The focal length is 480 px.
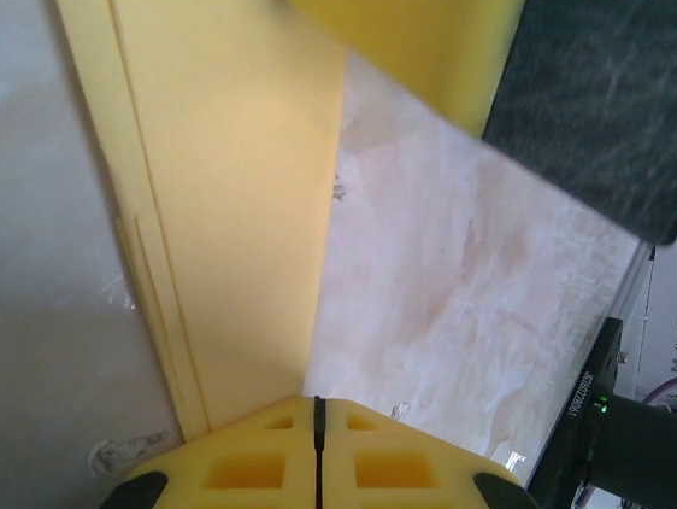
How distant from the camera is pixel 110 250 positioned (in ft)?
0.198

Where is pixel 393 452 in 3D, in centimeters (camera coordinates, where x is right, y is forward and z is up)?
(0.8, 7.2, -3.0)

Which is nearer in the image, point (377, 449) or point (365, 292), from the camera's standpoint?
point (377, 449)

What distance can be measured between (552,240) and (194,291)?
193 mm

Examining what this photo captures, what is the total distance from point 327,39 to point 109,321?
6.0 centimetres

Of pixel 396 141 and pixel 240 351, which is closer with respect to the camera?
pixel 240 351

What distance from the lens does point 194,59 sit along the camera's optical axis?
6.5 cm

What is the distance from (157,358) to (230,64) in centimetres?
4.5

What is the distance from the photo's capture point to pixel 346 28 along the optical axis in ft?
0.212

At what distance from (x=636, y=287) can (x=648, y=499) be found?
0.791 ft

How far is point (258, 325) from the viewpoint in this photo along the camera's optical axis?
0.084 metres

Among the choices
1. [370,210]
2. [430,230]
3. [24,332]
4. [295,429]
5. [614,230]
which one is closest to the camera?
[24,332]

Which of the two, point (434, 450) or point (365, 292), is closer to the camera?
point (434, 450)

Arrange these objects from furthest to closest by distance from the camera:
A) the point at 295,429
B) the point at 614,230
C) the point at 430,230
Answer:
the point at 614,230
the point at 430,230
the point at 295,429

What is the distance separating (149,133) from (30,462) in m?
0.044

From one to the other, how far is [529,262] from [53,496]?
184 millimetres

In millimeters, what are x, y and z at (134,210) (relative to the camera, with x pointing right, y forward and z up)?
(-27, 62, 6)

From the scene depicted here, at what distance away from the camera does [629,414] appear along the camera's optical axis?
0.310 meters

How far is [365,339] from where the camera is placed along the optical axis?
112 millimetres

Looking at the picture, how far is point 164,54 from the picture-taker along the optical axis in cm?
6.1

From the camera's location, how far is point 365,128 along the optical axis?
0.323ft

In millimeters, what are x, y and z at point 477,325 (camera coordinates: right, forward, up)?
(48, 166, -24)

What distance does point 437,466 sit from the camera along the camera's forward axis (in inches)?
2.63
